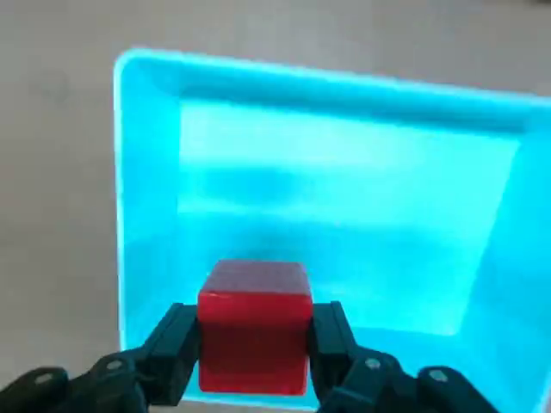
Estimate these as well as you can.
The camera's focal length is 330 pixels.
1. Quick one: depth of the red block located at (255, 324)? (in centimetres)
12.5 centimetres.
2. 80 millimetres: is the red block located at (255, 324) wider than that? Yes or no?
No.
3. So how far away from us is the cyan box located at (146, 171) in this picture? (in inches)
9.3 inches.
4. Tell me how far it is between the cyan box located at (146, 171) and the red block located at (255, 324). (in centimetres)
15.7 centimetres.
